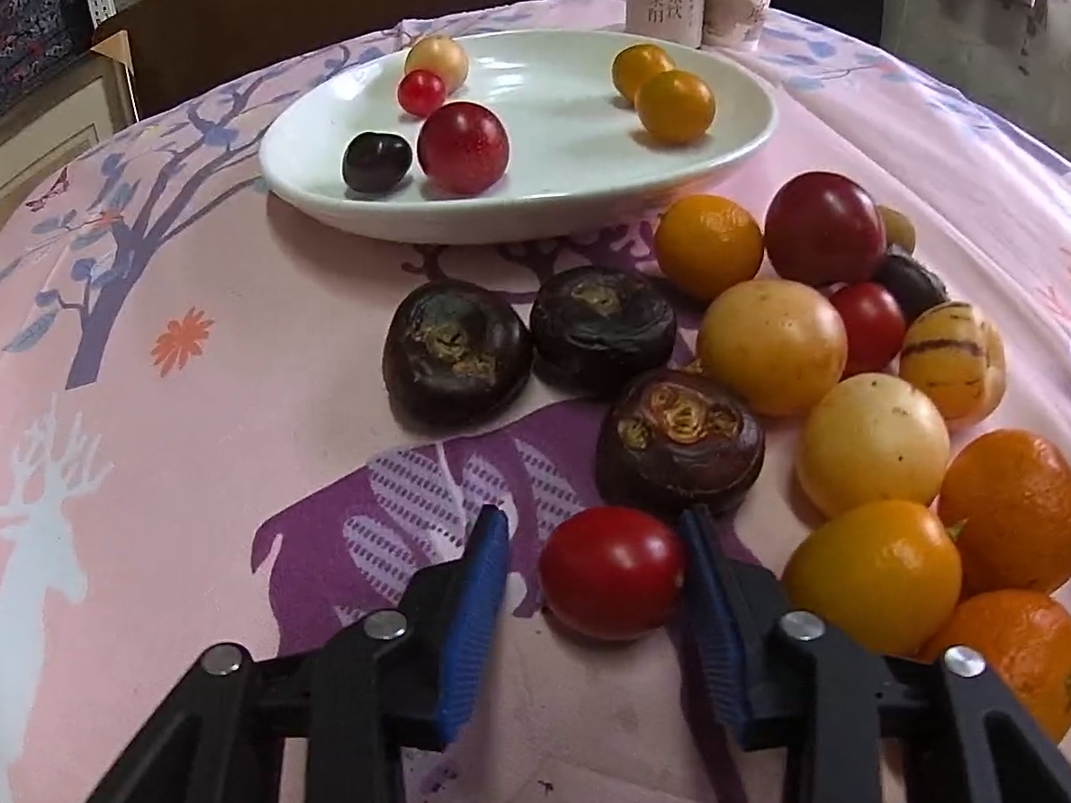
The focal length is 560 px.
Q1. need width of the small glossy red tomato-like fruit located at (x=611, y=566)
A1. 0.029 metres

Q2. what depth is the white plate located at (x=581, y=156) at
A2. 0.247 metres

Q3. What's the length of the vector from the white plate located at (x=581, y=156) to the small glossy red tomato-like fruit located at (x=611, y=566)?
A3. 0.204 metres

